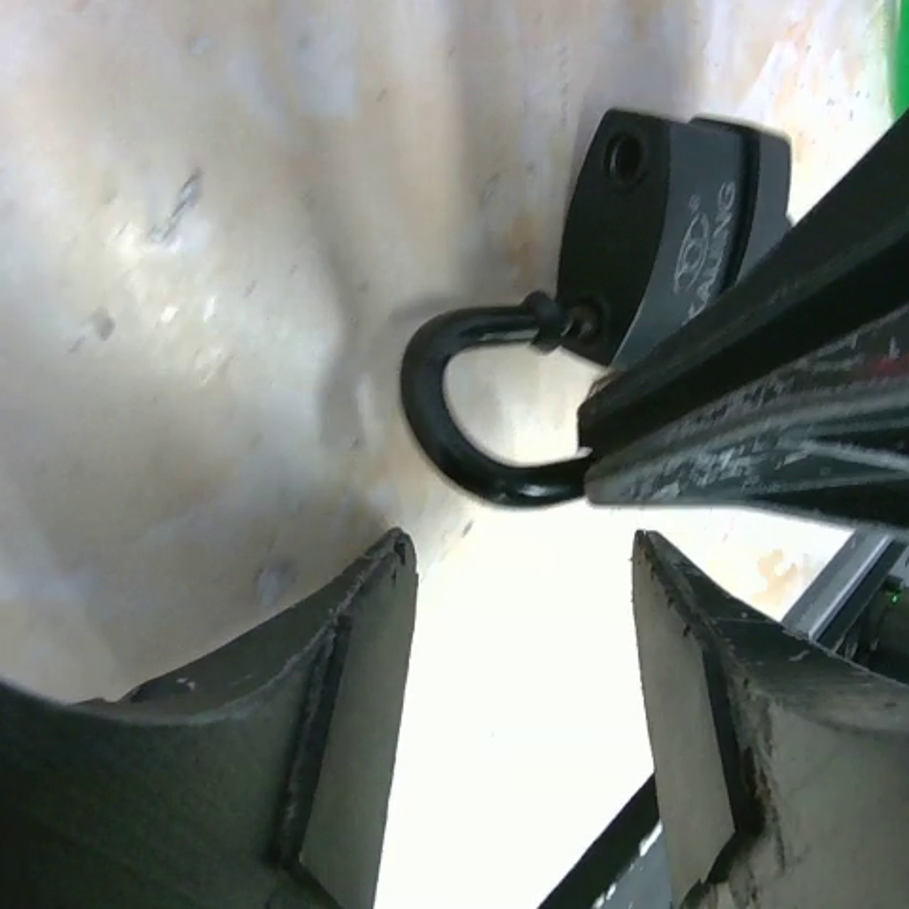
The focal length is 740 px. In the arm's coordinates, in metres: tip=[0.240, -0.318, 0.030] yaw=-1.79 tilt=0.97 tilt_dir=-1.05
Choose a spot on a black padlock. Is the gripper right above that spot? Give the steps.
Black padlock: pixel (680, 203)
Going straight down, the gripper lands at: (449, 523)
Error right in the image: about 0.035 m
Error up in the image: about 0.067 m
Image right, in the arm's axes = (cos(yaw), sin(yaw)) = (cos(-1.79), sin(-1.79)) = (-0.217, -0.976)
Image up, in the arm's axes = (-sin(yaw), cos(yaw)) = (0.976, -0.217)
Move = error right * image right + error up * image up = 0.035 * (-0.217, -0.976) + 0.067 * (0.976, -0.217) = (0.058, -0.049) m
New position = tip + move = (0.240, -0.318) + (0.058, -0.049) = (0.298, -0.367) m
Distance to move = sqrt(0.058^2 + (-0.049)^2) = 0.076 m
Lined up (within 0.02 m)? 0.076 >= 0.02, so no
